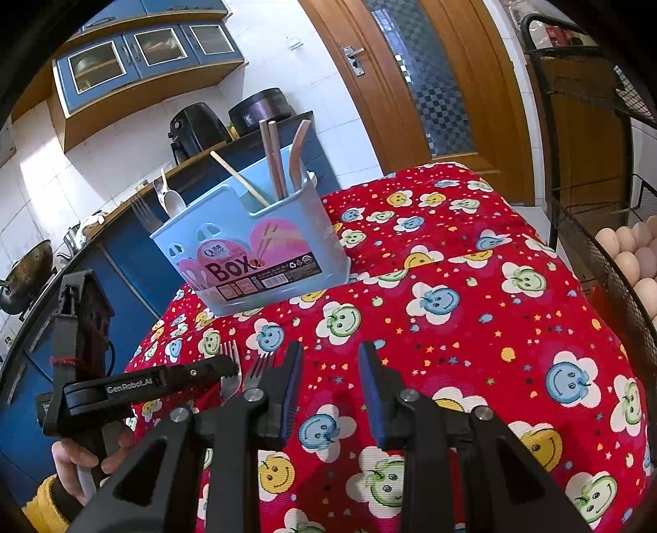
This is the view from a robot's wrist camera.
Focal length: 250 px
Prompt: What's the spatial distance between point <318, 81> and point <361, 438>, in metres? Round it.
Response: 1.53 metres

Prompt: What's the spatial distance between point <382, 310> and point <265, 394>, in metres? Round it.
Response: 0.13 metres

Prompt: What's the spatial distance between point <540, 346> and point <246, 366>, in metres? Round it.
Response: 0.23 metres

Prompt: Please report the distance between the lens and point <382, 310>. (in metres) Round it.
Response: 0.19 metres

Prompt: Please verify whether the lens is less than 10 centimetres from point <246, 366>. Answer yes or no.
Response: no

